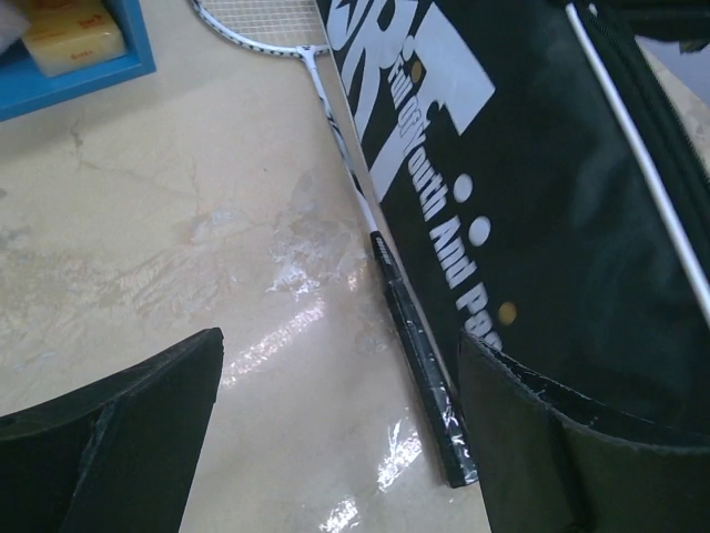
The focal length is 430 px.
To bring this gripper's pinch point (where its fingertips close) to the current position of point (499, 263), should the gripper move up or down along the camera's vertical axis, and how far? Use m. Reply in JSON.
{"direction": "up", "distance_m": 0.028}

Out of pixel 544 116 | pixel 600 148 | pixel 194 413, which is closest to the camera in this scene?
pixel 194 413

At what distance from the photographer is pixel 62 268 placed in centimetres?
31.6

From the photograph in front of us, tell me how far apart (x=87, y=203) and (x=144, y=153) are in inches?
2.46

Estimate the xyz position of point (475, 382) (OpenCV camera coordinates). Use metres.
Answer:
(0.033, 0.032, 0.124)

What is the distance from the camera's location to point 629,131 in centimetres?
16.3

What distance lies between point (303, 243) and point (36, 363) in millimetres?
207

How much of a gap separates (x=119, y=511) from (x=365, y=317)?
10.96 inches

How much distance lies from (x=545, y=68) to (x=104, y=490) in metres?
0.213

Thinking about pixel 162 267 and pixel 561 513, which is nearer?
pixel 561 513

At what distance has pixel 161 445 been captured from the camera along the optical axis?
10.2 centimetres

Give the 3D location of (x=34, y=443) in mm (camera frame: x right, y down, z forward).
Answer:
(-47, 25, 62)

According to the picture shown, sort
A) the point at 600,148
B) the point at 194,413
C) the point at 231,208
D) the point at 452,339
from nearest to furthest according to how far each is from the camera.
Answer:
the point at 194,413 < the point at 600,148 < the point at 452,339 < the point at 231,208

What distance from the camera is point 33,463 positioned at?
62 mm

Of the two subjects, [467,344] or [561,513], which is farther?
[467,344]

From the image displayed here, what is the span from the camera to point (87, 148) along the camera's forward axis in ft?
1.160

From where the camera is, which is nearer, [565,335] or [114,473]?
[114,473]

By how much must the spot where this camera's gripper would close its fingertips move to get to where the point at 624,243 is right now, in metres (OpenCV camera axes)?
(0.111, -0.035, 0.020)

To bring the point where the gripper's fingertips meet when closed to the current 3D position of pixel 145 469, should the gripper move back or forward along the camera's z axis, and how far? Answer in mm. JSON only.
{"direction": "back", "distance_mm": 54}

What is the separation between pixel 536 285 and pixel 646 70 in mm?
98

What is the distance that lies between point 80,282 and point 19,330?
0.157ft

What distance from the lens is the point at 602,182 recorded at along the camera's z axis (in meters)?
0.173

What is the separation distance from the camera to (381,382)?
0.341 metres

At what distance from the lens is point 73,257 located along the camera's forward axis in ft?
1.051

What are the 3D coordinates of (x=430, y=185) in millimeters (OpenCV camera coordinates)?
(44, -54, 278)

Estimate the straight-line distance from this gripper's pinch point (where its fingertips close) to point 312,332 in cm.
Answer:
19.8

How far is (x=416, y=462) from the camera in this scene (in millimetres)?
325
